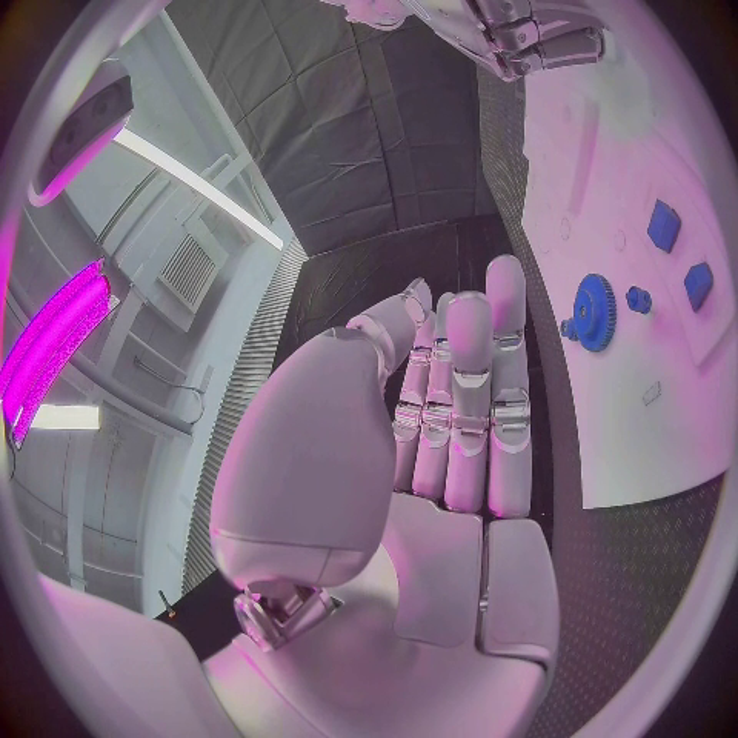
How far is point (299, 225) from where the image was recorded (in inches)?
49.61

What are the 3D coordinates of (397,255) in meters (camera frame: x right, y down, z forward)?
(0.135, -0.504, 1.080)

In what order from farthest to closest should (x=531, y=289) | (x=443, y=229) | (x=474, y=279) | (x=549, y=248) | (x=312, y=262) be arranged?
(x=312, y=262) > (x=443, y=229) > (x=474, y=279) > (x=531, y=289) > (x=549, y=248)

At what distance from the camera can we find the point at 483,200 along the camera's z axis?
37.46 inches

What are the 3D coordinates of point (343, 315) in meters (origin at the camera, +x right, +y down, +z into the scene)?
(-0.148, -0.217, 1.027)

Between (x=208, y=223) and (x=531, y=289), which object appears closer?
(x=531, y=289)

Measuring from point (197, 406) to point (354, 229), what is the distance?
1532mm

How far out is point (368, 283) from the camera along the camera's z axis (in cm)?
106.7

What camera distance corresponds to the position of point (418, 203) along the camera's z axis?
105.8cm

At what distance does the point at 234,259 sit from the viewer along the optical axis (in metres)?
1.933

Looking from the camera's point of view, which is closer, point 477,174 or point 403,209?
point 477,174

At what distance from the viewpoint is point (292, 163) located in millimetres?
966

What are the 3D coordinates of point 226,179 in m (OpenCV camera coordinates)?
(-1.485, -1.549, 1.462)

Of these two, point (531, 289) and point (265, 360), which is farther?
point (265, 360)

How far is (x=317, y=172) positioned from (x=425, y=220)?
0.690m

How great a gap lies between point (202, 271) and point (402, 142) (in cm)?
184.5

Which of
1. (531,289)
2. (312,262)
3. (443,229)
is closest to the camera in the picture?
(531,289)

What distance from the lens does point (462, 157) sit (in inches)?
32.41

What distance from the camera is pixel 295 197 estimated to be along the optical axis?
3.674 feet

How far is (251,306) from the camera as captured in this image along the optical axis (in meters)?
1.447

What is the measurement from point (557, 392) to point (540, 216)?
217 millimetres

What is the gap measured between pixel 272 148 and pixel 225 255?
1.163 metres

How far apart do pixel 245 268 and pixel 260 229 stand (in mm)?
450
